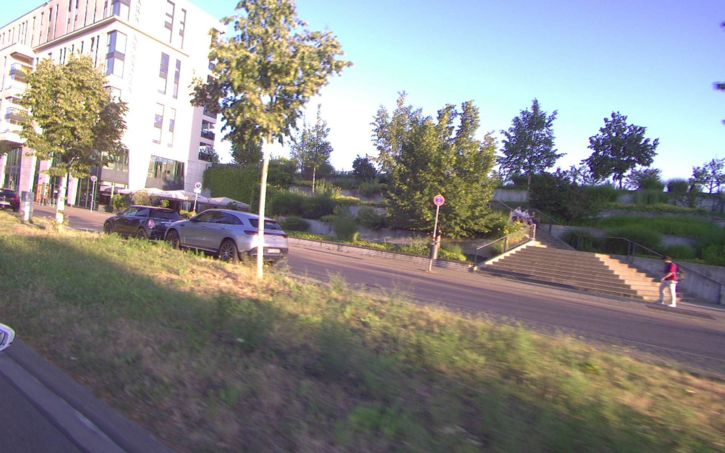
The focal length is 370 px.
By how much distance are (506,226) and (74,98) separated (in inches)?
748

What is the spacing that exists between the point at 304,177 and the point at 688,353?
3291cm

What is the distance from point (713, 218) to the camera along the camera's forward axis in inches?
828

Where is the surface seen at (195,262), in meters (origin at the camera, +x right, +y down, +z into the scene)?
(-4.33, 0.65, 9.55)

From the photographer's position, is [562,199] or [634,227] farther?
[562,199]

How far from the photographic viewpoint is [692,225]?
20.2 metres

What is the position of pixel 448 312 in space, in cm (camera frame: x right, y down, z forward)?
(183, 157, 807)

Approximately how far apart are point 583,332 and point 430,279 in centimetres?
639

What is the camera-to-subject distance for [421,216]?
726 inches

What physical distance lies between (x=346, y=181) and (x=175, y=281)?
25.0 metres

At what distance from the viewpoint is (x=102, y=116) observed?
13.2m

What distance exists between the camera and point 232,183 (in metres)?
45.9

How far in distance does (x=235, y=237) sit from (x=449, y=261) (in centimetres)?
1054

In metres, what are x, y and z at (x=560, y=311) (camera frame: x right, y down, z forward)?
(5.34, 1.95, 10.12)

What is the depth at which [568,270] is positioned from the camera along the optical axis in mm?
16431

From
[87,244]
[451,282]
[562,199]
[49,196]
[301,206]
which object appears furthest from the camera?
[49,196]

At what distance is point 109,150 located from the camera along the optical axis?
13822mm

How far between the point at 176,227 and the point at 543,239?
18.1 m

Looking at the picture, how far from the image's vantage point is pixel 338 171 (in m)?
37.2

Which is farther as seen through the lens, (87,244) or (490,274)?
(490,274)

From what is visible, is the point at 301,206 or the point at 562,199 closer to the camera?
the point at 562,199

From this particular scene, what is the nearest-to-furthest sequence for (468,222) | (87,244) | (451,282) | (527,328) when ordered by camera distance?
(527,328)
(87,244)
(451,282)
(468,222)

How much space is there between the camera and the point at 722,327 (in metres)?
10.2
